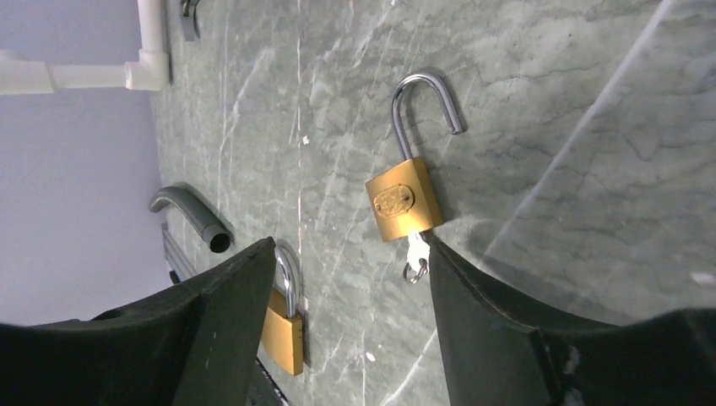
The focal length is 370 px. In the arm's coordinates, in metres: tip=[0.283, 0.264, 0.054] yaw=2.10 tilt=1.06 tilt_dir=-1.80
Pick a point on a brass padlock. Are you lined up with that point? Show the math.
Brass padlock: at (401, 194)
Where the gripper would land if it went straight down: (400, 234)
Gap right in the picture ≈ 0.000 m
Gap up in the picture ≈ 0.018 m
Picture right, in the arm's axes = (cos(yaw), sin(yaw)) = (cos(2.10), sin(2.10)) = (-0.505, 0.863)
Picture up, in the arm's axes = (-sin(yaw), cos(yaw)) = (-0.863, -0.505)
Move = gap right × picture right + gap up × picture up = 0.000 × (-0.505, 0.863) + 0.018 × (-0.863, -0.505) = (-0.016, -0.009) m
Goal = tip + move = (0.283, 0.264) + (-0.016, -0.009) = (0.267, 0.255) m
Distance to move = √((-0.016)² + (-0.009)²) = 0.018 m
Lined up (within 0.02 m)? 0.018 < 0.02, so yes
